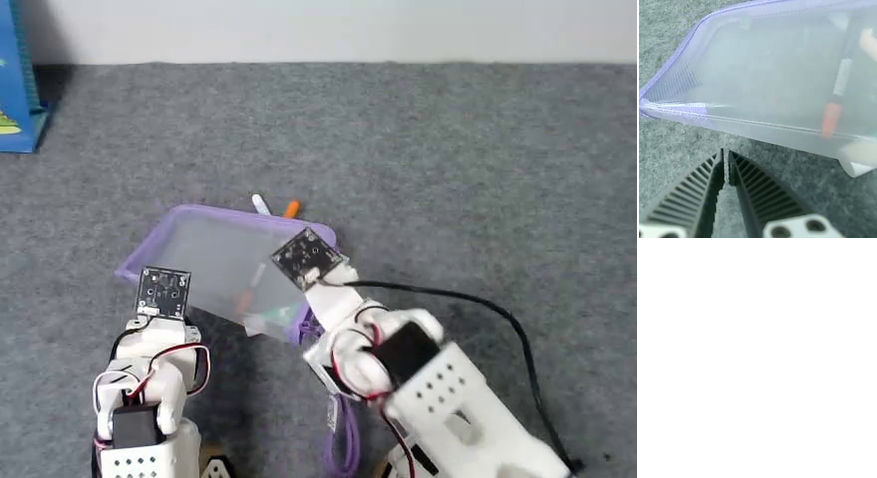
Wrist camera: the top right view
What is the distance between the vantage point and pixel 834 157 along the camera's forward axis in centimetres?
15.8

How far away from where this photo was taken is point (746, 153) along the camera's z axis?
167mm

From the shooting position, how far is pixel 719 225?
15.1 centimetres

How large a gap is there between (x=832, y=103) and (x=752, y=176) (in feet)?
0.303

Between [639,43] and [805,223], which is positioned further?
[639,43]

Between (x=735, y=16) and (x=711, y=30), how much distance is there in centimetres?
2.7

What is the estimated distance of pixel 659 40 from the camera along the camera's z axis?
21.6 centimetres

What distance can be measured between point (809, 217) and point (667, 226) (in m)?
0.046

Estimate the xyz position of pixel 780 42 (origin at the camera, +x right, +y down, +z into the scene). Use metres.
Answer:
(0.019, -0.067, 0.199)

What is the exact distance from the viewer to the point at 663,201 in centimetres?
8.0

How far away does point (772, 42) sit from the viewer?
0.656ft

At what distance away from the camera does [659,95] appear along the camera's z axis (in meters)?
0.189

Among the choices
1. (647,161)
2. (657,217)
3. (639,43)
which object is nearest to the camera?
(657,217)

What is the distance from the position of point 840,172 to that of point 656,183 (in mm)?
134

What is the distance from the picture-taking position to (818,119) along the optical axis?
6.50 inches

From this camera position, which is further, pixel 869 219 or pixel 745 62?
pixel 745 62

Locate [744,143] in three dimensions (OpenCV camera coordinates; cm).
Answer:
(-1.0, 1.8, 16.9)

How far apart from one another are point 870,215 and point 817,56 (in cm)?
12.2

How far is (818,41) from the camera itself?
194mm

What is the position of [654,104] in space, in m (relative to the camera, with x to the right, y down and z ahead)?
(-0.089, -0.013, 0.188)

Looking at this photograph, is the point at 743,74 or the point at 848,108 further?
the point at 743,74

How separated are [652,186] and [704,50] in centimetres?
12.6

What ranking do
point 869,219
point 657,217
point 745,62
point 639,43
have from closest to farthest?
point 657,217
point 869,219
point 745,62
point 639,43
